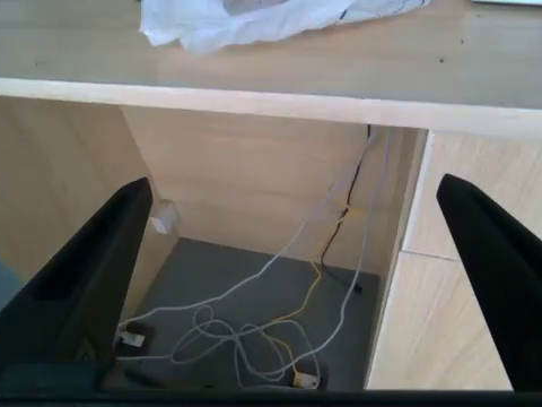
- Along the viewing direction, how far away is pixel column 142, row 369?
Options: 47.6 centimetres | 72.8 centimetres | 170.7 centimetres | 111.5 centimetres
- 111.5 centimetres
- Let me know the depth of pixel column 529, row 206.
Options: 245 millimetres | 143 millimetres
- 245 millimetres
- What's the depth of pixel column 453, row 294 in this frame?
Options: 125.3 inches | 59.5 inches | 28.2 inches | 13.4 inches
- 13.4 inches
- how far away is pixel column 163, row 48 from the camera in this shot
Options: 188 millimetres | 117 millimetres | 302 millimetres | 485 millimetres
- 302 millimetres
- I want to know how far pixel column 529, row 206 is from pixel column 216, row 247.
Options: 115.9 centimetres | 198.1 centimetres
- 115.9 centimetres
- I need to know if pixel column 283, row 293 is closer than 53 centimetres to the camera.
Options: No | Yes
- No
